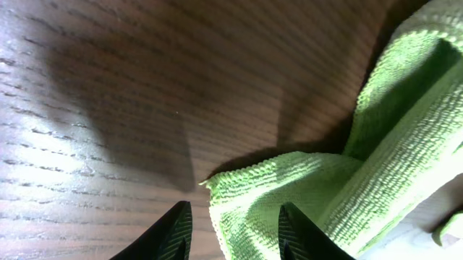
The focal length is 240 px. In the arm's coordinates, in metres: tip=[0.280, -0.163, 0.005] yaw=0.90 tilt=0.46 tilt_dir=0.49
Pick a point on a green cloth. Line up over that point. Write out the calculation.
Green cloth: at (356, 190)
Where the gripper would land: (221, 195)
Error right in the picture ≈ 0.049 m
Error up in the picture ≈ 0.007 m
Picture right, in the arm's axes = (cos(yaw), sin(yaw)) = (cos(0.90), sin(0.90)) = (0.622, 0.783)
Picture up, in the arm's axes = (-sin(yaw), cos(yaw)) = (-0.783, 0.622)
Move = error right × picture right + error up × picture up = 0.049 × (0.622, 0.783) + 0.007 × (-0.783, 0.622) = (0.025, 0.043) m
New position = tip + move = (0.280, -0.163) + (0.025, 0.043) = (0.305, -0.120) m
Distance to move = √(0.025² + 0.043²) = 0.050 m
Lined up before the move (within 0.02 m)? 0.050 ≥ 0.02, so no
